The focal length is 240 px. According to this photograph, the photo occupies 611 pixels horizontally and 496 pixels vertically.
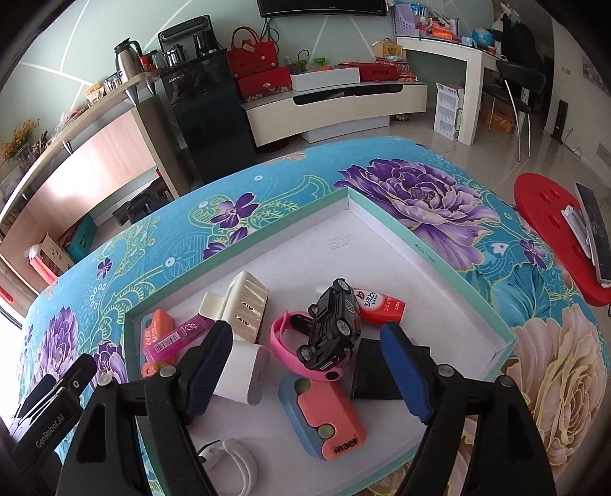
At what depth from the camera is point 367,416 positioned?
138 mm

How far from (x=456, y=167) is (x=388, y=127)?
1387mm

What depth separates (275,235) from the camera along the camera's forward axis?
9.54 inches

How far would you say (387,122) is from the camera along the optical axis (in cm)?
136.5

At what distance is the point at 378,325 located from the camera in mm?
173

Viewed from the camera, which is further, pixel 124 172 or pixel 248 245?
pixel 124 172

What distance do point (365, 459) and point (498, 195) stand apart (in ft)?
4.400

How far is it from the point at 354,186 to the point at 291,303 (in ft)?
0.582

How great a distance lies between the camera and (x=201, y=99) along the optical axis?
32.34 inches

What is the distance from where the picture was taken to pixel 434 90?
4.156ft

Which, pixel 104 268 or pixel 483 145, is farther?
pixel 483 145

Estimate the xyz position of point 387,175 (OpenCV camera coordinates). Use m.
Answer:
(0.115, -0.120, 0.294)

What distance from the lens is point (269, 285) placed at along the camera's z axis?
0.726ft

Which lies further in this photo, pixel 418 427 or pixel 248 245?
pixel 248 245

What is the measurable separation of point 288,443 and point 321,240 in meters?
0.192

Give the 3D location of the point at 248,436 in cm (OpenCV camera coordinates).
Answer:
(-4.3, 13.3, 13.9)

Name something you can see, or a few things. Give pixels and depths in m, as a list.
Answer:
- pink wristband (278, 341): 0.151 m
- white charger (244, 370): 0.133 m
- red tube (378, 305): 0.168 m
- pink-and-blue case (325, 416): 0.127 m
- black toy car (332, 328): 0.122 m
- pink tube (180, 336): 0.177 m

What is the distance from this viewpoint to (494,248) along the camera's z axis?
194mm
